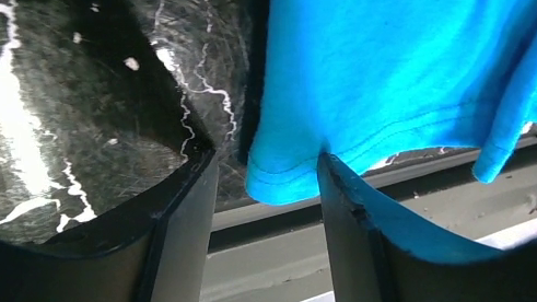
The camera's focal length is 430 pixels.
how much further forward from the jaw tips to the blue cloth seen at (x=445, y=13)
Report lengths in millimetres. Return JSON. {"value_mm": 27}
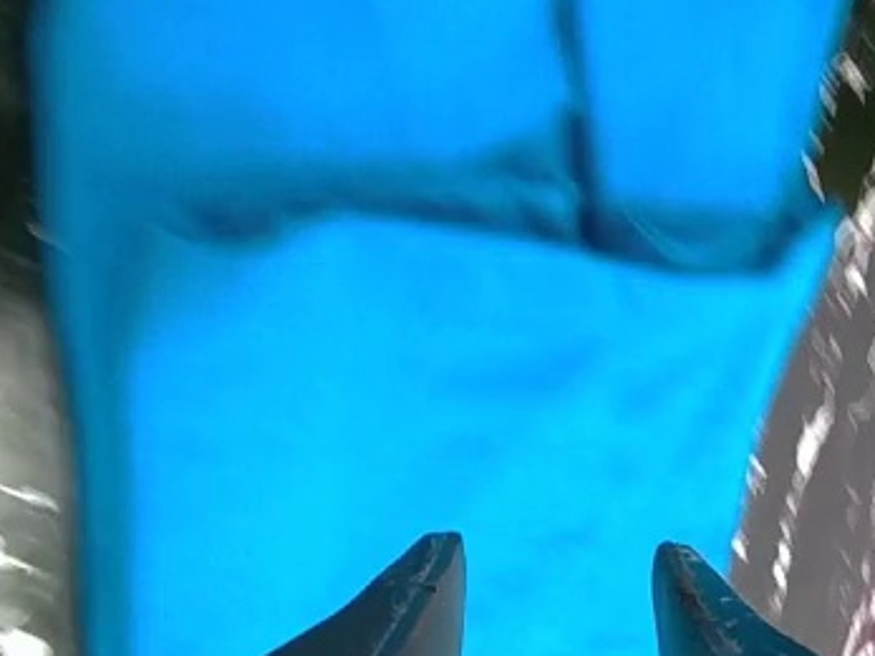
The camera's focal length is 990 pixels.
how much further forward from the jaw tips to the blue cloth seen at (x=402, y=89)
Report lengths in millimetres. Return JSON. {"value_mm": 101}
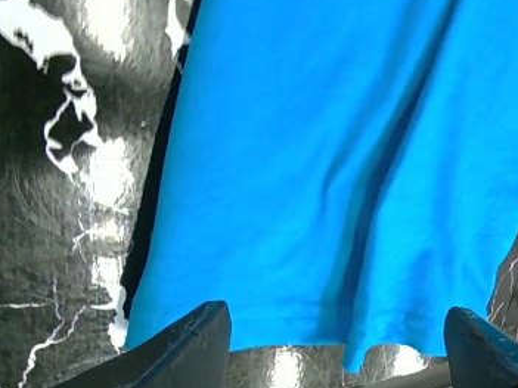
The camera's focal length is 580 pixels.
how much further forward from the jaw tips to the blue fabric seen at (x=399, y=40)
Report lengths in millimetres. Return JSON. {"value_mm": 137}
